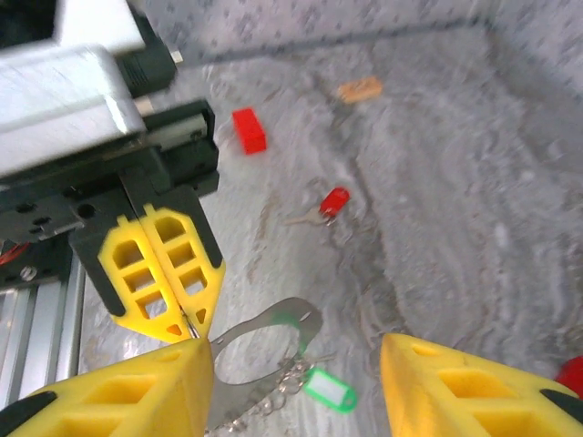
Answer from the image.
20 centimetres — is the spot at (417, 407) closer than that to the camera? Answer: yes
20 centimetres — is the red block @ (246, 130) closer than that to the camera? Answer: no
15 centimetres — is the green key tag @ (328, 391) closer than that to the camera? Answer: no
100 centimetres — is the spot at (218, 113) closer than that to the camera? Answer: yes
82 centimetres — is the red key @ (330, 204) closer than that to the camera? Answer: yes
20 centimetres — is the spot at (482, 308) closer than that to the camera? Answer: no
